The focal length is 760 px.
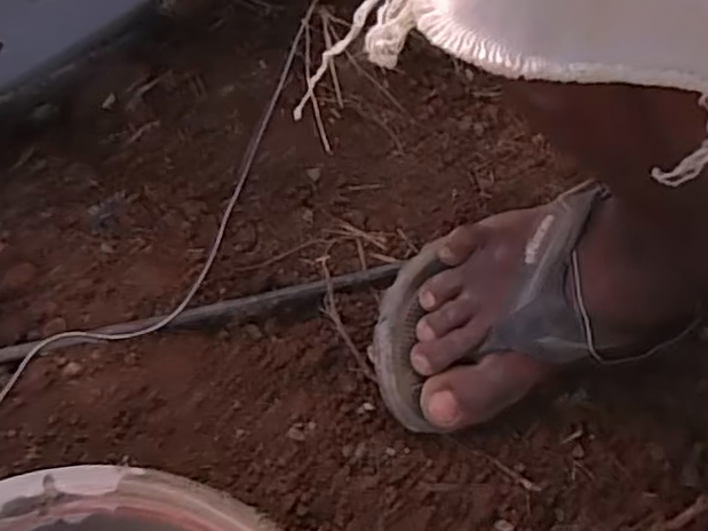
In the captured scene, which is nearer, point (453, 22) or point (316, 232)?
point (453, 22)

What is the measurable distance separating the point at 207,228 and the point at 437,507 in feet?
0.75

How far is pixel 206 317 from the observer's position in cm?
44.9

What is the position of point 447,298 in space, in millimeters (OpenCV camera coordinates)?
(58, 20, 474)

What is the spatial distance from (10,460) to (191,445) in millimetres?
98

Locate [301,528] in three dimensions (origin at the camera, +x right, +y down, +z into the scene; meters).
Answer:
(-0.032, 0.156, 0.446)

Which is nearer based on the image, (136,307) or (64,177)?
(136,307)

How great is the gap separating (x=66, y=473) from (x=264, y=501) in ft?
0.42

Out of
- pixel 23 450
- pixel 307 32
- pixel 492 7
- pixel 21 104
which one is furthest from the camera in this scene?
pixel 21 104

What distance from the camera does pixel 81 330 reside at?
0.42 meters

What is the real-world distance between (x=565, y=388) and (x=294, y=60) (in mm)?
290

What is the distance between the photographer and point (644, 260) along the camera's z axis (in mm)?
446

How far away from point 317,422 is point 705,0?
343mm

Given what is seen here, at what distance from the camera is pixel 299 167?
0.52 meters

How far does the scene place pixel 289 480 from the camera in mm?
448

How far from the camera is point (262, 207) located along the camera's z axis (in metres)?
0.50

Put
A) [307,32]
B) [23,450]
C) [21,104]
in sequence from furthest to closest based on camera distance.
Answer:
[21,104]
[307,32]
[23,450]

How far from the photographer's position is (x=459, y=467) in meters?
0.48

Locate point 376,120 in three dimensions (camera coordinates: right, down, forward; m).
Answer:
(0.015, -0.101, 0.535)

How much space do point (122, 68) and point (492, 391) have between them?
14.09 inches

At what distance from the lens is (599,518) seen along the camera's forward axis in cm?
50.5

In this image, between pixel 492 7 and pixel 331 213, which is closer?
pixel 492 7

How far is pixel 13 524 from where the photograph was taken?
1.118ft
